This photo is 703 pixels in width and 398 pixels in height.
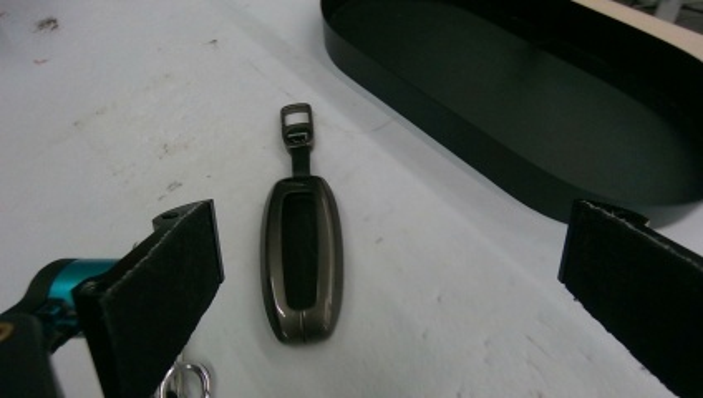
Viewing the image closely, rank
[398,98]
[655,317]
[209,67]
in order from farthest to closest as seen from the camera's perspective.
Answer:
1. [209,67]
2. [398,98]
3. [655,317]

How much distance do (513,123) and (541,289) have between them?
11.3cm

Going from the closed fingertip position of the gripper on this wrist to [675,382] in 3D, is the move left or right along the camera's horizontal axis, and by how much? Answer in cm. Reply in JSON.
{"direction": "right", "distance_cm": 4.9}

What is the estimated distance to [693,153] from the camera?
22.2 cm

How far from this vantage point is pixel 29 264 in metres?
0.188

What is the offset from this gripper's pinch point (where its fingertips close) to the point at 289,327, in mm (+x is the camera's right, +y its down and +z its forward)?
(-36, 50, 45)

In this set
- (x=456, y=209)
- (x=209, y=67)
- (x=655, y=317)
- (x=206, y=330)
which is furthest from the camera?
(x=209, y=67)

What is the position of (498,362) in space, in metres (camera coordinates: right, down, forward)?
(0.066, 0.074, 0.161)

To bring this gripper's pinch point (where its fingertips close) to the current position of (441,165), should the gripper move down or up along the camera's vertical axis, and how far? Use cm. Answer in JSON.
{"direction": "up", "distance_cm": 2.7}

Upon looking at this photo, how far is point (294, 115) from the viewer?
24.0 centimetres

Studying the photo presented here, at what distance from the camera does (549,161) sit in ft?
0.725

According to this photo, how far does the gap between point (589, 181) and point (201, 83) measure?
10.54 inches

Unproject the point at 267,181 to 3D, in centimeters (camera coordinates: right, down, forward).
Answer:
(-4.9, -1.0, 21.4)

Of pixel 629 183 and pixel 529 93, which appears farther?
pixel 529 93

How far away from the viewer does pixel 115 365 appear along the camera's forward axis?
5.6cm

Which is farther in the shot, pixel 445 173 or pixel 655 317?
pixel 445 173

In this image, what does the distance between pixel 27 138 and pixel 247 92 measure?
148 mm

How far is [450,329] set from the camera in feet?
0.554

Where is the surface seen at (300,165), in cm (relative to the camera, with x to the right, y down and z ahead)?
(-3.0, -2.0, 21.3)

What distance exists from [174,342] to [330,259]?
4.12 inches

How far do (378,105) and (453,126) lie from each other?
61 mm

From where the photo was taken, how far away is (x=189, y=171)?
219mm

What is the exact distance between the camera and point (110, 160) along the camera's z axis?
8.88 inches

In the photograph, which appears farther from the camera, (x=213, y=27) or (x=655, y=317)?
(x=213, y=27)

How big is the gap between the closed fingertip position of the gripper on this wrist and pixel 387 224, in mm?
89

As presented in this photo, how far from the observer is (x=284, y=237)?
0.179 meters

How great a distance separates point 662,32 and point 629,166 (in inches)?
8.02
